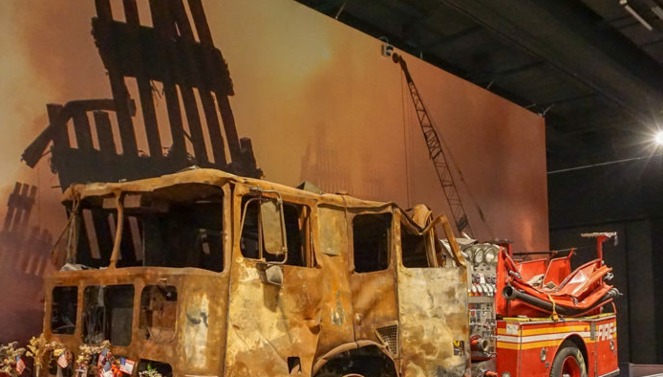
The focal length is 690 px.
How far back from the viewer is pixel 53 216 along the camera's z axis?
5.59 metres

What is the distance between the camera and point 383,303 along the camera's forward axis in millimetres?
5650

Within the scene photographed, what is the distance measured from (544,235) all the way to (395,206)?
6.77 m

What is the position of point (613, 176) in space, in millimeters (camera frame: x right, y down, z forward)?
(6136, -257, 15047)

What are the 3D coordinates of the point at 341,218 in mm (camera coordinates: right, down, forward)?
(81, 242, 5547)

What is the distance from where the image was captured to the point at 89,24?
5.99 metres

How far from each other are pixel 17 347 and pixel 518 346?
476 cm

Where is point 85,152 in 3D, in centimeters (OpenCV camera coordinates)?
(-207, -30, 584)

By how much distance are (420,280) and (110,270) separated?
262cm

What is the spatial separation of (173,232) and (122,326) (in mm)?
1093

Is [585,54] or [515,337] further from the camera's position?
[585,54]

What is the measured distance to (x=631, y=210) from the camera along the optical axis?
1474 centimetres

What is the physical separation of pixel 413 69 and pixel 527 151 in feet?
11.3

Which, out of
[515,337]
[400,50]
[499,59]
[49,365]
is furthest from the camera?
[499,59]

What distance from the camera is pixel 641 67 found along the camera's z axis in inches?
459

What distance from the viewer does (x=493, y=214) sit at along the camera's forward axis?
1059cm

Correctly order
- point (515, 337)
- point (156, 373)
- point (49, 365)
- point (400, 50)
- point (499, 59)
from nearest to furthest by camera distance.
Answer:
point (156, 373) < point (49, 365) < point (515, 337) < point (400, 50) < point (499, 59)

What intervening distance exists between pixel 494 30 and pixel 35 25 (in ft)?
18.3

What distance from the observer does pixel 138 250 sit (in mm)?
5819

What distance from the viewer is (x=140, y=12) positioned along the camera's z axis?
20.9 feet

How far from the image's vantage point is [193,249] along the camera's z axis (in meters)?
5.70

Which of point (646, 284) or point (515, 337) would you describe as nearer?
point (515, 337)

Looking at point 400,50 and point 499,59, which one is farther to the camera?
point 499,59
